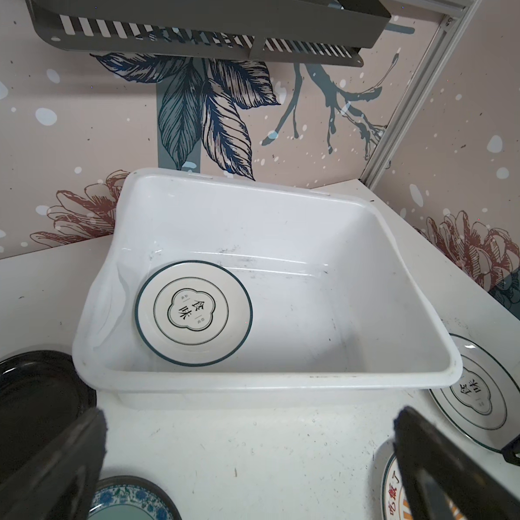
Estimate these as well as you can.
<question>Does dragging the black plate located at [27, 398] rightward take it away from the middle of the image?</question>
<answer>No.</answer>
<question>Turned upside down by a half turn, would the image show the black plate located at [27, 398] in its right half?</question>
<answer>Yes.</answer>
